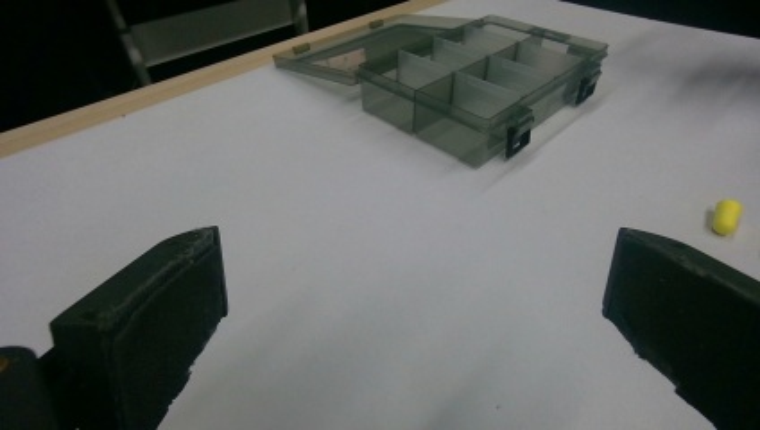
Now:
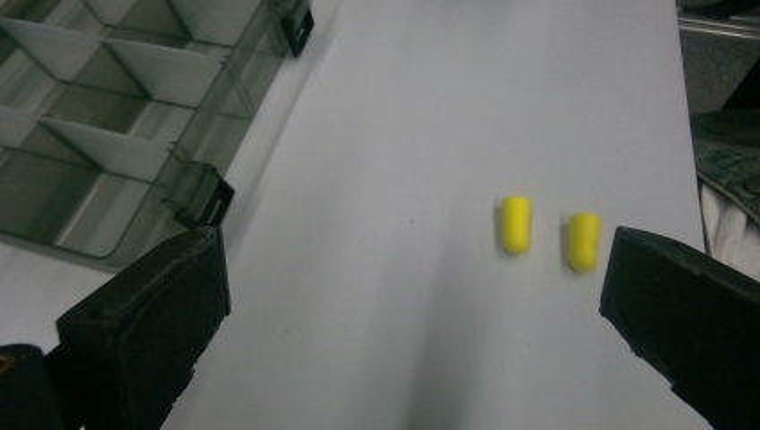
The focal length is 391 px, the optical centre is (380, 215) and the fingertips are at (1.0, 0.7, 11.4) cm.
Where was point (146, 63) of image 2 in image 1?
[500, 72]
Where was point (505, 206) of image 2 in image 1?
[721, 203]
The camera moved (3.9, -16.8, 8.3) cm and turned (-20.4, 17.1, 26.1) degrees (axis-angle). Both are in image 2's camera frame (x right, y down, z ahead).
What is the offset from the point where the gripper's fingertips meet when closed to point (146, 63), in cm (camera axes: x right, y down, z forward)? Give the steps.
In image 1: (500, 72)
Lens distortion: small
Corrected for the turn = (500, 72) rotated by (20.4, -17.1, -26.1) degrees = (269, -131)
Disparity in y = -131 − 63 = -194 px
Pixels from centre = -131 − 215 = -346 px
Depth = (focal length × move down − pixels from centre × move ahead) / disparity = (391 × (-16.8) − (-346) × 8.3) / (-194) = (-6568.8 − (-2871.8)) / (-194) = -3697 / (-194) = 19.1 cm
Right of the camera ≈ -11.6 cm
Down from the camera ≈ -7.5 cm
From the fingertips = (right, down, depth) − fingertips = (-11.6, -7.5, 19.1) − (1.0, 0.7, 11.4) = (-12.6, -8.2, 7.7) cm
Is that point where the fingertips would close? no
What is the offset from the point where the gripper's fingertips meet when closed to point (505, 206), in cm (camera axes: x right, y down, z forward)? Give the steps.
In image 1: (721, 203)
Lens distortion: small
Corrected for the turn = (721, 203) rotated by (20.4, -17.1, -26.1) degrees = (520, -46)
Disparity in y = -46 − 206 = -252 px
Pixels from centre = -46 − 215 = -261 px
Depth = (focal length × move down − pixels from centre × move ahead) / disparity = (391 × (-16.8) − (-261) × 8.3) / (-252) = (-6568.8 − (-2166.3)) / (-252) = -4402.5 / (-252) = 17.5 cm
Right of the camera = (x − centre x) × depth / focal length = (505 − 380) × 17.5 / 391 = 5.6 cm
Down from the camera = (y − centre y) × depth / focal length = (206 − 215) × 17.5 / 391 = -0.4 cm
From the fingertips = (right, down, depth) − fingertips = (5.6, -0.4, 17.5) − (1.0, 0.7, 11.4) = (4.6, -1.1, 6.1) cm
Is that point where the fingertips would close? no
